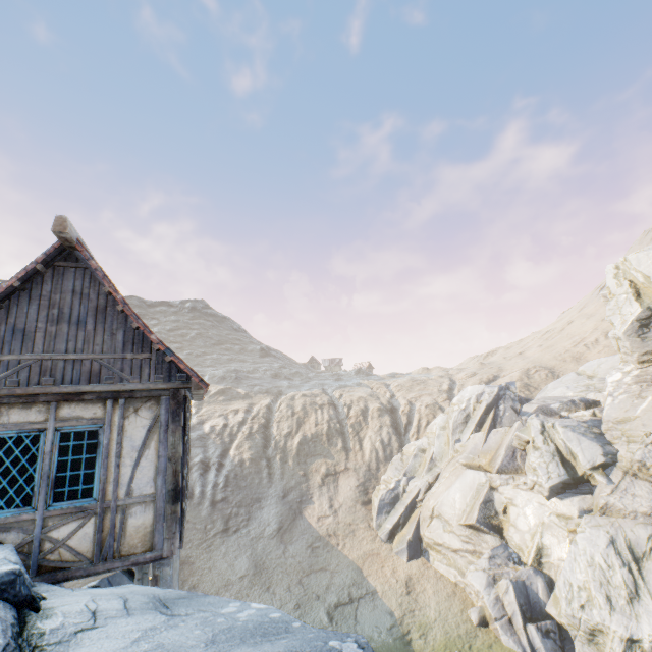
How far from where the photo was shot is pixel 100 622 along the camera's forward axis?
3939mm

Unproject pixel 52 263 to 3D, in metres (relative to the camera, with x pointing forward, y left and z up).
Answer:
(6.21, 5.21, 1.19)

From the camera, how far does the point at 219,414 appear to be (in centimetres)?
4419

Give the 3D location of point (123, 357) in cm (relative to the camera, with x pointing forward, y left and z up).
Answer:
(627, 389, -60)

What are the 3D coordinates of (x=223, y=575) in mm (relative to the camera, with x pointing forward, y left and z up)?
(21609, 6787, -16511)

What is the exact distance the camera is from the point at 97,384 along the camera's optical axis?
19.7ft

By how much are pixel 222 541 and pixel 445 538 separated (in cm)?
1602

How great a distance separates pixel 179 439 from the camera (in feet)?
21.1

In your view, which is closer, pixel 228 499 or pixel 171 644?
pixel 171 644

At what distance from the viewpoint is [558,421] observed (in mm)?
22531

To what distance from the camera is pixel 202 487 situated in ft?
96.5

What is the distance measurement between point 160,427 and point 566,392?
114 ft

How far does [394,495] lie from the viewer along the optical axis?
27594 mm

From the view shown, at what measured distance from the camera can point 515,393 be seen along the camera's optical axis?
2770cm

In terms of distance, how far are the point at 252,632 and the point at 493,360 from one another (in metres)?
70.0

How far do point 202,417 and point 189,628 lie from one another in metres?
43.2

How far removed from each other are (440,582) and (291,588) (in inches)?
360

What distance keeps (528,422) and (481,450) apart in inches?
163

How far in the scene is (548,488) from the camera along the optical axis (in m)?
19.6

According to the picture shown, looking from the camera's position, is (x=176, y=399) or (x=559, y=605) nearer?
(x=176, y=399)

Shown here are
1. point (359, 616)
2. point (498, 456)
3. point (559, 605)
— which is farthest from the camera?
point (498, 456)

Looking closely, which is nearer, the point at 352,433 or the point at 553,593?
the point at 553,593

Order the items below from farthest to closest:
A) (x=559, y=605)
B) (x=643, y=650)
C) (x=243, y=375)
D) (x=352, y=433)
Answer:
(x=243, y=375), (x=352, y=433), (x=559, y=605), (x=643, y=650)
